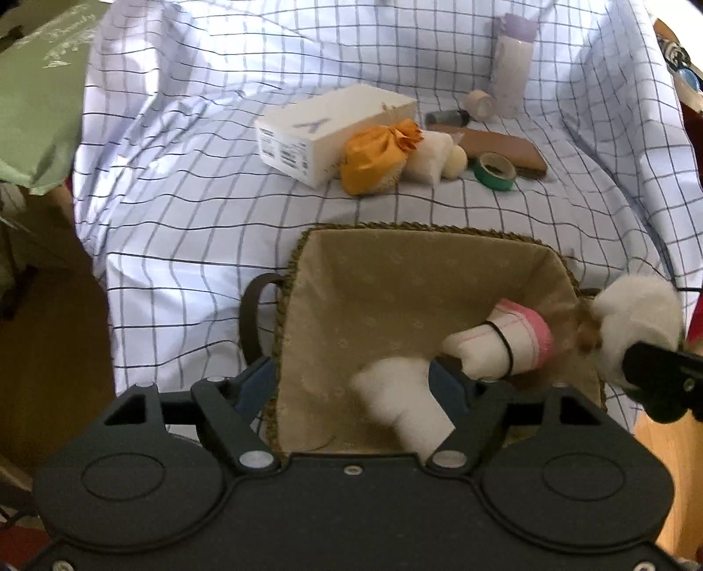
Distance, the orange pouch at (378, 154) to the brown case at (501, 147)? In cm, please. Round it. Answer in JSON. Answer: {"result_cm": 18}
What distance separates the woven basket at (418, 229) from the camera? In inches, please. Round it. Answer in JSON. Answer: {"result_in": 10}
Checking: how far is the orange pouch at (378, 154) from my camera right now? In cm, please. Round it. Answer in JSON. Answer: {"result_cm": 27}
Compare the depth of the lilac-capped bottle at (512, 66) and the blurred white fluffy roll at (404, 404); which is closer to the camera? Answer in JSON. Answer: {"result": "blurred white fluffy roll"}
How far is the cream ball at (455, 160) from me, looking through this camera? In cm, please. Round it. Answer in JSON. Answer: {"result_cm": 31}
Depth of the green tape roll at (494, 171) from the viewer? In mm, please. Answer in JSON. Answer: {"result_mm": 320}
